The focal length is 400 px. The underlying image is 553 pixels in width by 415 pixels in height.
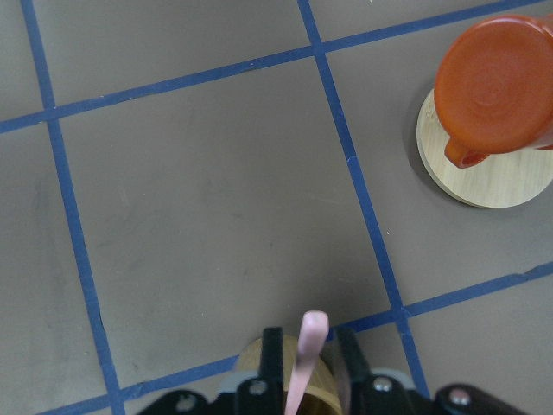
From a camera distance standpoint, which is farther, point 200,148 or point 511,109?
point 200,148

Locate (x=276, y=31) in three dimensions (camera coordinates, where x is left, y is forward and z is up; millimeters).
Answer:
(1, 356, 156)

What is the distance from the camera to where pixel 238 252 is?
0.33 metres

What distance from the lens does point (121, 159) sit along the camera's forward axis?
337 mm

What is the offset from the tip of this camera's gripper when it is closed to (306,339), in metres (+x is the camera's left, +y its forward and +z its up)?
(0.003, -0.032, 0.016)

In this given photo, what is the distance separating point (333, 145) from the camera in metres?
0.35

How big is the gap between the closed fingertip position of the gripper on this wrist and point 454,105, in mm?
147

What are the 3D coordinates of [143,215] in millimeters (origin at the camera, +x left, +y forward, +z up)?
(111, 332, -7)

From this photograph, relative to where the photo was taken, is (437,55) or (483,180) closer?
(483,180)

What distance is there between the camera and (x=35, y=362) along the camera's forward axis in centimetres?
31.5

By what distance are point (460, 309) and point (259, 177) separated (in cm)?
20.1

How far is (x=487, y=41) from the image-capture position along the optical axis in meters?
0.19

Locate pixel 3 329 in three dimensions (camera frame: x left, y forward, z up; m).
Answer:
(0.218, 0.317, -0.097)

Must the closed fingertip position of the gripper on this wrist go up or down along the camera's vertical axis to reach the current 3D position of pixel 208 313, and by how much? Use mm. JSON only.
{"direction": "down", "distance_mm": 28}

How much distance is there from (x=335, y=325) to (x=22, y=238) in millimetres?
265

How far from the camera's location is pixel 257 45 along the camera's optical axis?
13.94 inches

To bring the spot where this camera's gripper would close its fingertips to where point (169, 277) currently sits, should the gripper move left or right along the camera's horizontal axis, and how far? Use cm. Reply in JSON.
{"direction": "left", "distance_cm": 10.0}

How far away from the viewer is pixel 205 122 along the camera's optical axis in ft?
1.13

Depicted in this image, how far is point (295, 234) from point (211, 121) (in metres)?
0.12

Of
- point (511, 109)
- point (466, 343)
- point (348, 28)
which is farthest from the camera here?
point (348, 28)

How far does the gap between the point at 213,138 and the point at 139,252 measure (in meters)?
0.11

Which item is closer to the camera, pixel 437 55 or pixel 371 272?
pixel 371 272

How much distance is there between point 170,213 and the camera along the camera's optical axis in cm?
33.3

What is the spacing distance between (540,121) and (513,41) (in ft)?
0.13

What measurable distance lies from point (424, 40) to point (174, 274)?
0.30 metres

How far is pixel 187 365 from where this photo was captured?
1.050ft

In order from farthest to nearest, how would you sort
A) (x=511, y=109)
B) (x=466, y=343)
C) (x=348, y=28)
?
1. (x=348, y=28)
2. (x=466, y=343)
3. (x=511, y=109)
